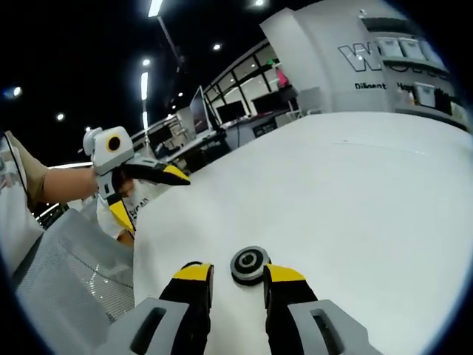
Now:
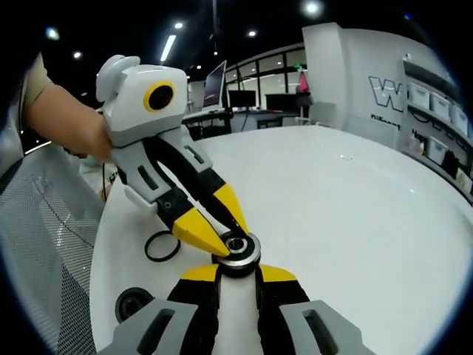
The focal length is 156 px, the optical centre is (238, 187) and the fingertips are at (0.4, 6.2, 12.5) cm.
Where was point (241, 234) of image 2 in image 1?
[251, 249]
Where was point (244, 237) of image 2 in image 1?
[253, 252]
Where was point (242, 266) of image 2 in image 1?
[254, 277]
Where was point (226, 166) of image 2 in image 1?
[230, 187]
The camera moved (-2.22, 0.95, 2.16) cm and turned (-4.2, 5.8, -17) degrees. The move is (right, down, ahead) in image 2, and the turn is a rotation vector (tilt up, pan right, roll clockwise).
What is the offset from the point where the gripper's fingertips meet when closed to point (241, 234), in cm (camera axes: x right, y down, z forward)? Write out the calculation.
Match in image 1: (251, 249)
Lens distortion: small
Without the rotation = (251, 249) rotated by (4.2, -5.8, 17) degrees = (219, 235)
Disparity in x = 219 - 241 = -22 px
Pixels from centre = 219 - 238 = -19 px
Depth = (focal length · move right - pixels from centre · move ahead) / disparity = (156 · (-2.22) - (-19) · 2.16) / (-22) = (-346.32 - (-41.04)) / (-22) = -305.28 / (-22) = 13.9 cm
Right of the camera = (x - centre x) · depth / focal length = (241 - 238) · 13.9 / 156 = 0.3 cm
Down from the camera = (y - centre y) · depth / focal length = (234 - 187) · 13.9 / 156 = 4.2 cm
Offset = (right, down, depth) - fingertips = (0.3, 4.2, 13.9) - (0.4, 6.2, 12.5) = (-0.1, -2.0, 1.4) cm
Would the fingertips close on that exact spot? no
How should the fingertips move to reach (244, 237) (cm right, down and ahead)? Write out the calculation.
Match in image 1: (253, 252)
Lens distortion: small
Without the rotation = (253, 252) rotated by (4.2, -5.8, 17) degrees = (220, 238)
Disparity in x = 220 - 244 = -24 px
Pixels from centre = 220 - 238 = -18 px
Depth = (focal length · move right - pixels from centre · move ahead) / disparity = (156 · (-2.22) - (-18) · 2.16) / (-24) = (-346.32 - (-38.88)) / (-24) = -307.44 / (-24) = 12.8 cm
Right of the camera = (x - centre x) · depth / focal length = (244 - 238) · 12.8 / 156 = 0.5 cm
Down from the camera = (y - centre y) · depth / focal length = (237 - 187) · 12.8 / 156 = 4.1 cm
Offset = (right, down, depth) - fingertips = (0.5, 4.1, 12.8) - (0.4, 6.2, 12.5) = (0.1, -2.1, 0.3) cm
Would the fingertips close on that exact spot? no
